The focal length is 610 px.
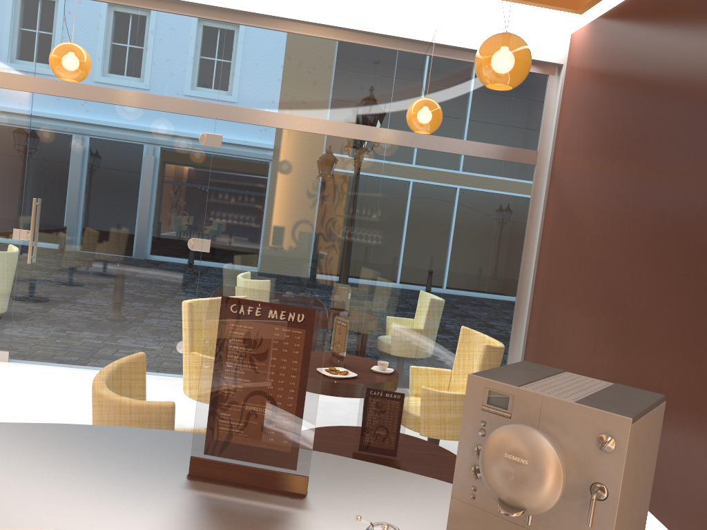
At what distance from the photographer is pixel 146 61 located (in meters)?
5.66

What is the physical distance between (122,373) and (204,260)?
343 cm

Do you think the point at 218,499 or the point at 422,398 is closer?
the point at 218,499

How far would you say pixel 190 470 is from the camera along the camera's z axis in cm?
130

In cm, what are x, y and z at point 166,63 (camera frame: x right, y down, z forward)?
(-174, -187, 568)

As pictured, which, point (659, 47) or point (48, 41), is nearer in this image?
point (659, 47)

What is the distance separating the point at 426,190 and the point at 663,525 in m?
3.46

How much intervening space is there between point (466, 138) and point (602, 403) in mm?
5348

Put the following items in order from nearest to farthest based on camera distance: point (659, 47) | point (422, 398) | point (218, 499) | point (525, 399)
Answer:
1. point (525, 399)
2. point (218, 499)
3. point (422, 398)
4. point (659, 47)

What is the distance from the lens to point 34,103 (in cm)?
557

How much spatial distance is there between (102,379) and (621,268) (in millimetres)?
3803

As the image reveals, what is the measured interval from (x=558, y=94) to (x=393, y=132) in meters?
1.70

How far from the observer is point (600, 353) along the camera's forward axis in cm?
479

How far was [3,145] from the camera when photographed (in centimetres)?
557

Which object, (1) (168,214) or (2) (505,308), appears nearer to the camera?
(1) (168,214)

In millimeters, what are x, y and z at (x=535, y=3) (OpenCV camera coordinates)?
(1637, -2357, 5508)

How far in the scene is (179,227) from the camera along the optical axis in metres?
5.81

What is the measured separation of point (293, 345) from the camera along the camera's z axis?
4.15ft

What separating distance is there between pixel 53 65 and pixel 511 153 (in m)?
4.14

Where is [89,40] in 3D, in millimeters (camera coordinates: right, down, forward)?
(-2407, -2049, 5581)

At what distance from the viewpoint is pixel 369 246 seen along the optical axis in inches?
238

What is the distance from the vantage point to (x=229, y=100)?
5.77m

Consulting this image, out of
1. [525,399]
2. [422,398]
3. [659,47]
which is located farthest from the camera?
[659,47]
